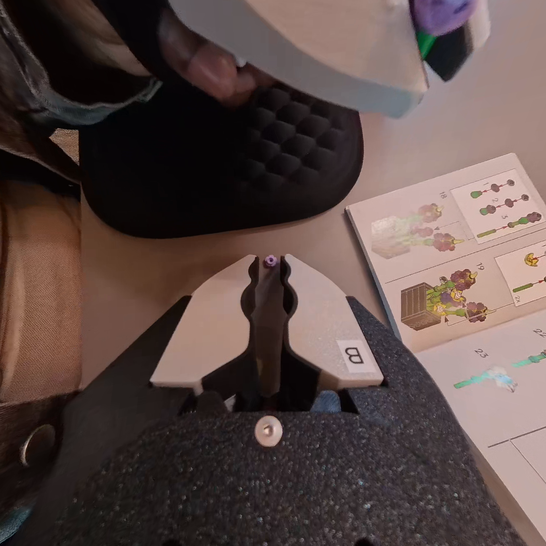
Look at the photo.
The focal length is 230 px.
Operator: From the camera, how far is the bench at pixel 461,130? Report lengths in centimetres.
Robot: 16
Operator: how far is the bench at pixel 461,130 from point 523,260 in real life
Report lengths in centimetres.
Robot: 10
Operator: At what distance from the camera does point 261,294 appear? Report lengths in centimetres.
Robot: 15
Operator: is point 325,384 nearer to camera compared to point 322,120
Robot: yes
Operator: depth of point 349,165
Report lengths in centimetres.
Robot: 14
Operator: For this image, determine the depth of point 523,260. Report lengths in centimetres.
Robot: 14
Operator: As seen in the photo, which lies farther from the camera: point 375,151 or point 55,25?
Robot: point 375,151
